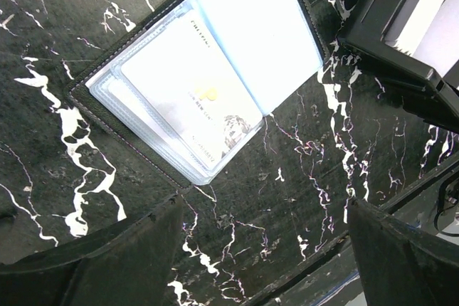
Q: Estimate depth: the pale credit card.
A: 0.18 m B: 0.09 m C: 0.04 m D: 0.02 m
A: A
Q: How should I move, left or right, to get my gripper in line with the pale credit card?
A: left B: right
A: A
